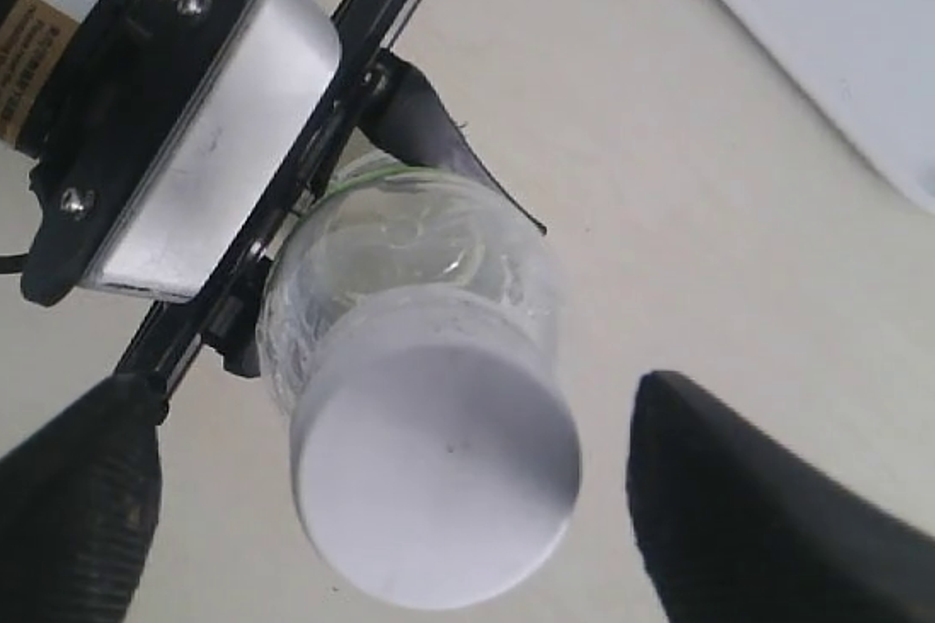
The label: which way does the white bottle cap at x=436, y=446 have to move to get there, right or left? left
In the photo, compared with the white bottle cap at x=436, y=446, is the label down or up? up
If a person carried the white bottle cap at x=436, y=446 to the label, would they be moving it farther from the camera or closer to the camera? farther
